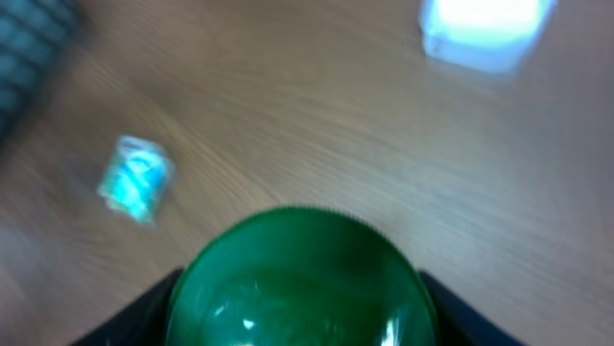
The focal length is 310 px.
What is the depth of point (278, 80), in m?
0.390
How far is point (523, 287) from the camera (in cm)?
27.0
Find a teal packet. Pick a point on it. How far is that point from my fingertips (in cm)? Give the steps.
Where the fingertips would meet: at (303, 286), depth ≈ 9.5 cm
Teal packet: at (139, 171), depth ≈ 35.1 cm
Ahead = object depth - fingertip depth = 35.1 - 9.5 = 25.6 cm
Right of the fingertips ≈ -18.6 cm
Down from the fingertips ≈ -3.5 cm
Total distance = sqrt(ahead^2 + right^2 + down^2) = sqrt(25.6^2 + (-18.6)^2 + (-3.5)^2) = 31.8 cm
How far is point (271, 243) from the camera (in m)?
0.078
